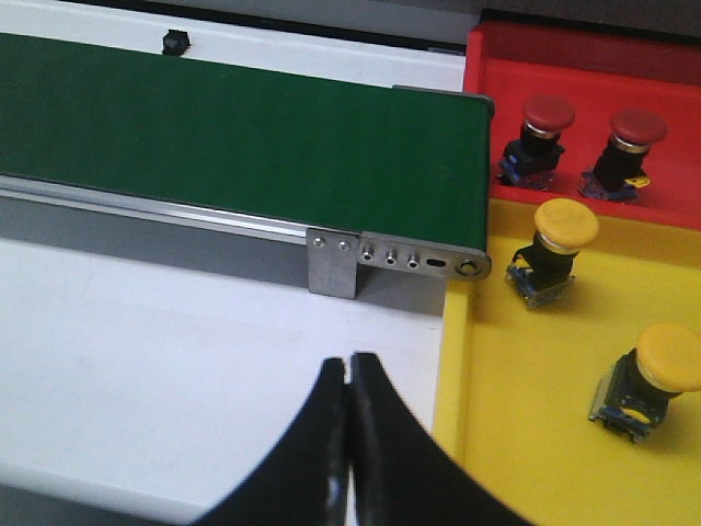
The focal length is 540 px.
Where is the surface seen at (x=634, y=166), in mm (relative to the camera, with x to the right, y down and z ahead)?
(209, -61, 395)

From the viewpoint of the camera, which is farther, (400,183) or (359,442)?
(400,183)

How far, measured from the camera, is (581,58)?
0.548m

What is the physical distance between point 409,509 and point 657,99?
582 millimetres

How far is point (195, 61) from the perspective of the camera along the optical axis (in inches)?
16.88

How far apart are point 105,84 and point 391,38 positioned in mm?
309

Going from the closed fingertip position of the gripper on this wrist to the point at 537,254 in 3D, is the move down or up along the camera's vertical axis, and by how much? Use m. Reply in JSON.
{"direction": "up", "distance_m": 0.029}

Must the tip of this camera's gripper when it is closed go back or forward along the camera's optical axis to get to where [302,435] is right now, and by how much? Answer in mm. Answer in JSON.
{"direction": "back", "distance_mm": 35}

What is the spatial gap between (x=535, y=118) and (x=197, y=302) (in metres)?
0.272

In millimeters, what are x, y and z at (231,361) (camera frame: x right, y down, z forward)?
(-74, 71, 348)

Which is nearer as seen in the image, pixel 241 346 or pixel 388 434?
pixel 388 434

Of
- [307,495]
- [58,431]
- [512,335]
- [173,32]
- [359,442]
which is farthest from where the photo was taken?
[173,32]

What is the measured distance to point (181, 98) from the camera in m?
0.401

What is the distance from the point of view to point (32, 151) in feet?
1.191

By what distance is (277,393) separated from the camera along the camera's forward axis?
0.335 m

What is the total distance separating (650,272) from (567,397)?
0.128 metres

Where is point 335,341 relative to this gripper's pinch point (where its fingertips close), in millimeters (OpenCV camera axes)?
(-11, 29, 243)

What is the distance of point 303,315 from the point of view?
0.371 meters

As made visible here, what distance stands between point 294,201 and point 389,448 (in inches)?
10.75

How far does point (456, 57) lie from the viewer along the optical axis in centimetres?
57.5

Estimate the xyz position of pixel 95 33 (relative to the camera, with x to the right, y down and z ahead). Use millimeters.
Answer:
(-272, -235, 590)

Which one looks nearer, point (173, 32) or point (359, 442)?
point (359, 442)

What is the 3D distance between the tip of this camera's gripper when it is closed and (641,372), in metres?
0.221

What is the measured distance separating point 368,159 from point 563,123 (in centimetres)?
14.3

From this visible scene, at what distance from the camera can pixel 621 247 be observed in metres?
0.403

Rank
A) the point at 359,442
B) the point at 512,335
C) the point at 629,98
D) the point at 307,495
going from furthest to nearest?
1. the point at 629,98
2. the point at 512,335
3. the point at 359,442
4. the point at 307,495

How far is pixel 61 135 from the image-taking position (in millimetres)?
374
